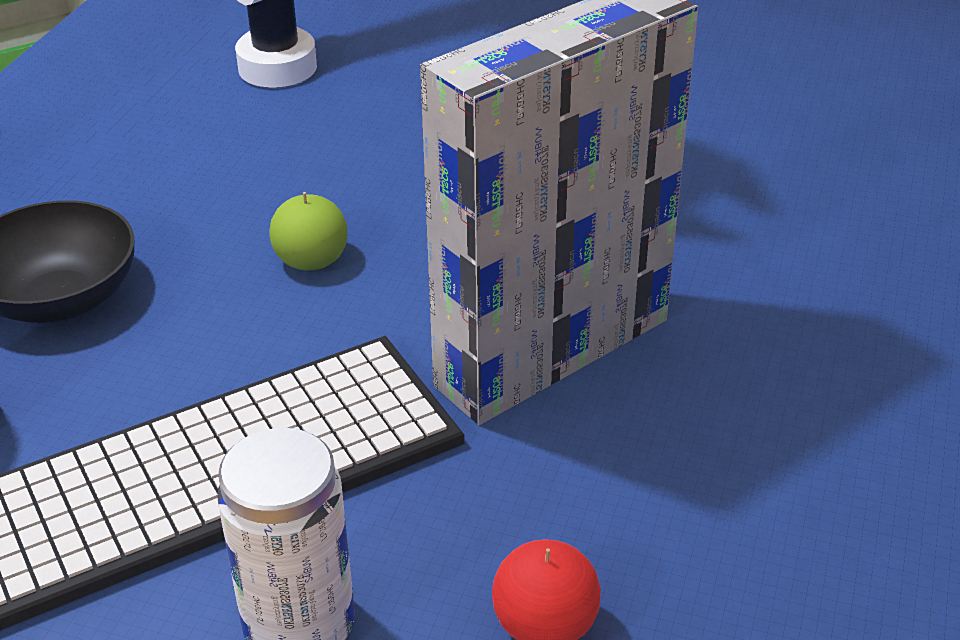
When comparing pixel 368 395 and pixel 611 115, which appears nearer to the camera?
pixel 611 115

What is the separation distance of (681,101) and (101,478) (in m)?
0.493

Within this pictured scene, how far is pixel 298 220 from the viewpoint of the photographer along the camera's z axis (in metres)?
1.137

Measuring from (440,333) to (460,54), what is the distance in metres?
0.222

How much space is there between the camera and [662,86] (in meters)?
0.961

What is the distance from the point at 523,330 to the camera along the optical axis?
1001mm

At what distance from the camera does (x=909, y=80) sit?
1.420m

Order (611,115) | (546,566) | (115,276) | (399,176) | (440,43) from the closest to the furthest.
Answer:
1. (546,566)
2. (611,115)
3. (115,276)
4. (399,176)
5. (440,43)

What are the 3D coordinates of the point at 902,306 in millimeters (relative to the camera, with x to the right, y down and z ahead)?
(350, -11, 1132)

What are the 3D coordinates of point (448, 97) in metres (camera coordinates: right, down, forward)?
(-0.020, -0.142, 0.871)

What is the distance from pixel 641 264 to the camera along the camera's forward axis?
105.5 cm

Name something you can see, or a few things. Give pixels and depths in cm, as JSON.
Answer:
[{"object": "box", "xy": [552, 194], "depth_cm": 94.3}, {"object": "keyboard", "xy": [171, 475], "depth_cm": 96.5}]

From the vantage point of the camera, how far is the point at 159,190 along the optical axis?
1.274 metres

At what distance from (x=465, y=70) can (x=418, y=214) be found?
37.6cm

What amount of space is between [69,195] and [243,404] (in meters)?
0.368

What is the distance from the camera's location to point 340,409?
3.345 feet

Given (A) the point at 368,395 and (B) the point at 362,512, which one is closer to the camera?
(B) the point at 362,512

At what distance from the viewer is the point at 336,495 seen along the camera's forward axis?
0.800 metres
